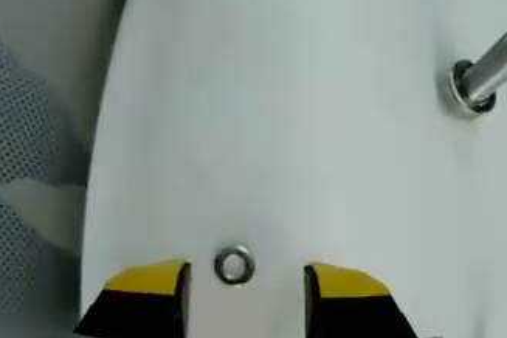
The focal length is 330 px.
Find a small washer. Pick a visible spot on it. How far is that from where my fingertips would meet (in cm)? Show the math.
Where the fingertips would meet: pixel (242, 273), depth ~ 12.5 cm
Small washer: pixel (234, 265), depth ~ 14.0 cm
Ahead = object depth - fingertip depth = 14.0 - 12.5 = 1.5 cm
Right of the fingertips ~ -0.3 cm
Down from the fingertips ~ 0.3 cm
Distance = sqrt(ahead**2 + right**2 + down**2) = sqrt(1.5**2 + (-0.3)**2 + 0.3**2) = 1.6 cm
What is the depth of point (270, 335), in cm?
12.7
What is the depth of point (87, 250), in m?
0.145
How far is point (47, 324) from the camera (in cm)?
13.5
